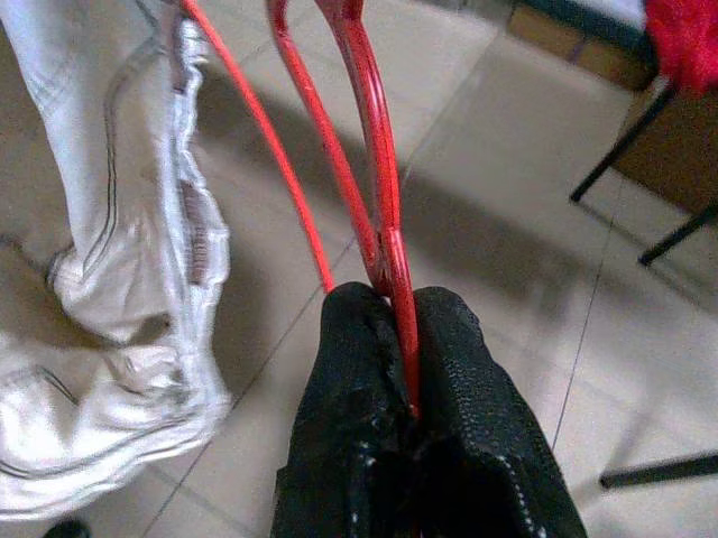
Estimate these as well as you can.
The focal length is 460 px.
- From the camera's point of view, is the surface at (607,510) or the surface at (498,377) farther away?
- the surface at (607,510)
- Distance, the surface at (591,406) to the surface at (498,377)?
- 100.6 centimetres
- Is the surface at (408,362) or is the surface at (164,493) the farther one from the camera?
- the surface at (164,493)
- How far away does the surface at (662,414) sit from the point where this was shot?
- 92.6 centimetres
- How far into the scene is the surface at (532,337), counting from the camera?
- 96.3 centimetres
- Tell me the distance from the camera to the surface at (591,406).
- 91.4 centimetres
